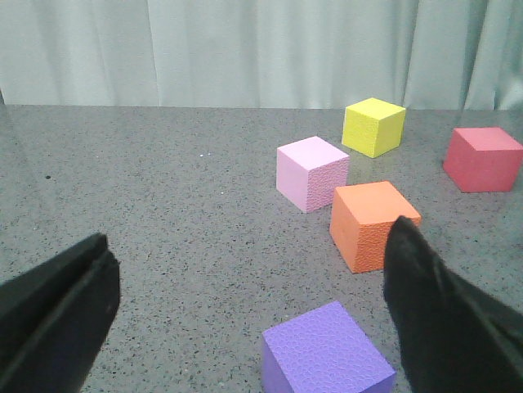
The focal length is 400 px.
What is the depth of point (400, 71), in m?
0.697
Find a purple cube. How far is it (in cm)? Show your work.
Position in the image: (319, 351)
Opposite edges: (263, 347), (374, 347)
Apparent span = 374 − 263 = 111 px
Real span ≈ 6.9 cm
Distance from the camera = focal length × real span / apparent span = 400 × 6.9 / 111 = 24.9 cm
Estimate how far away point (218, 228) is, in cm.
44.2
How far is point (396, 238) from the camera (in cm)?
10.0
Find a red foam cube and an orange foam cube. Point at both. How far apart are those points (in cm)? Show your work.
Red foam cube: pixel (484, 159), depth ≈ 47.5 cm
Orange foam cube: pixel (365, 209), depth ≈ 37.0 cm
Difference in the image plane ≈ 17.3 cm
Depth difference = 47.5 − 37.0 = 10.5 cm
Straight-line distance = √(difference in the image plane² + depth difference²) = √(17.3² + 10.5²) = 20.2 cm
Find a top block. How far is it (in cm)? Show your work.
Position in the image: (373, 124)
Opposite edges: (344, 122), (401, 133)
Apparent span = √((401 − 344)² + (133 − 122)²) = 58 px
Real span ≈ 8.6 cm
Distance from the camera = focal length × real span / apparent span = 400 × 8.6 / 58 = 59.3 cm
